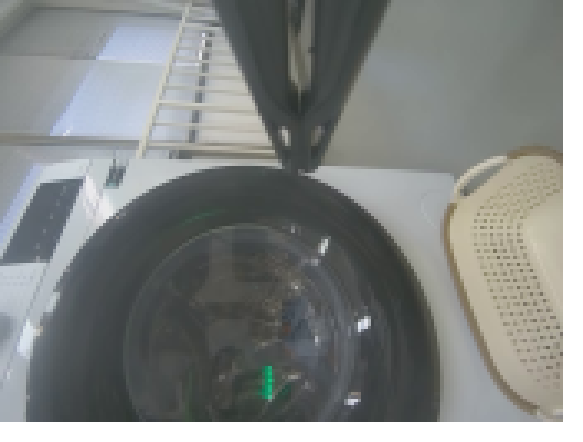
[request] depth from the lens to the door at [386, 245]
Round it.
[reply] 40 centimetres
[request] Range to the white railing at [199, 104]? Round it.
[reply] 153 centimetres
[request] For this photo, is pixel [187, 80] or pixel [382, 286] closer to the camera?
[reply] Pixel [382, 286]
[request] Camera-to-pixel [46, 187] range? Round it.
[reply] 45 centimetres
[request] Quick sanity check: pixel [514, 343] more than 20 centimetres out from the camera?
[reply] Yes
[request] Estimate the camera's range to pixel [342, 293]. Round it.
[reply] 41 centimetres
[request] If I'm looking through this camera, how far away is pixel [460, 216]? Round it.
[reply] 43 centimetres
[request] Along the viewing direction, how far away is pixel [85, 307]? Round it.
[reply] 33 centimetres
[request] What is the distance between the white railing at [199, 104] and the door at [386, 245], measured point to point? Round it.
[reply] 141 centimetres
